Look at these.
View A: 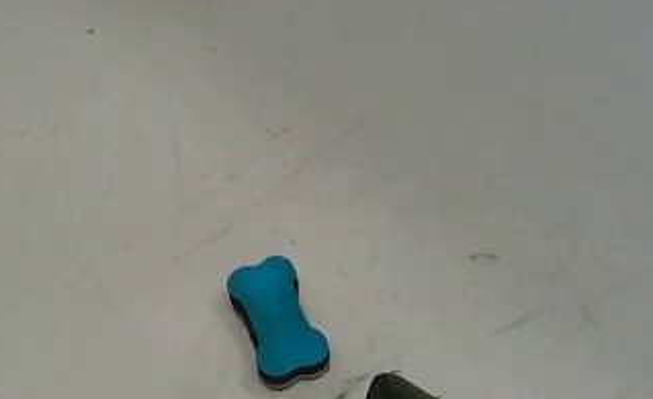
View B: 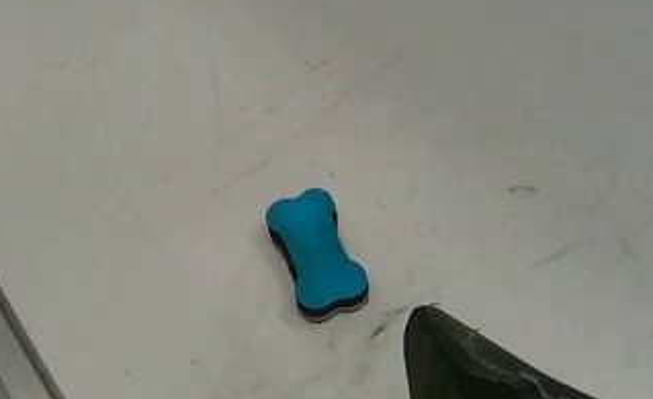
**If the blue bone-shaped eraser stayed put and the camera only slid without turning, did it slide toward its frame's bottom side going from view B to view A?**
no

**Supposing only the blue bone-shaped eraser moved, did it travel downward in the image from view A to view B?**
no

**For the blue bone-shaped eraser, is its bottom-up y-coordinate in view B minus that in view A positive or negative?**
positive

